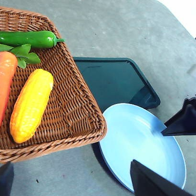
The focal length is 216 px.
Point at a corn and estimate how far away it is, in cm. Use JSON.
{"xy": [31, 105], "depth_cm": 32.0}
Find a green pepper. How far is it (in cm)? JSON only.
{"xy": [19, 38], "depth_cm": 40.2}
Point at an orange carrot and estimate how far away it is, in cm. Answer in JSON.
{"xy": [2, 88], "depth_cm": 33.1}
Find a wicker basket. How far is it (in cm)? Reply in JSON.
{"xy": [42, 147], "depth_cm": 27.7}
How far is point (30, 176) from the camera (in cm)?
31.9
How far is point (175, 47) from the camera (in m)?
0.830
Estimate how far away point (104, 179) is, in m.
0.371
